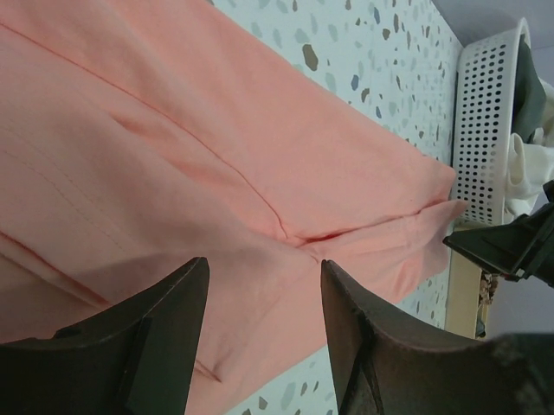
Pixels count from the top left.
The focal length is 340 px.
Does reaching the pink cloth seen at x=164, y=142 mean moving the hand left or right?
Left
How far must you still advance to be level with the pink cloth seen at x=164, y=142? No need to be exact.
2 inches
